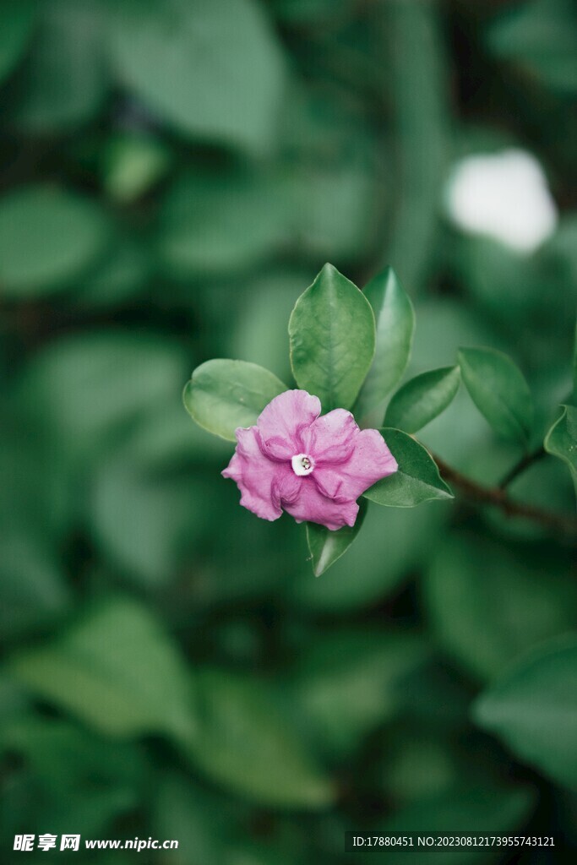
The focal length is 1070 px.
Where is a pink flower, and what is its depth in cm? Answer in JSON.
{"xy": [307, 461], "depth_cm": 23.8}
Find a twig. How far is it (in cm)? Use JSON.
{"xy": [521, 466], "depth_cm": 26.8}
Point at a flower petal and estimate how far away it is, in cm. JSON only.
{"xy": [254, 476], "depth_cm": 23.7}
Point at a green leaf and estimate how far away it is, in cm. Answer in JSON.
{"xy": [112, 673], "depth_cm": 38.3}
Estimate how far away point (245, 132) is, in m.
0.408
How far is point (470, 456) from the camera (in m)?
0.401
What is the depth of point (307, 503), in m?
0.238
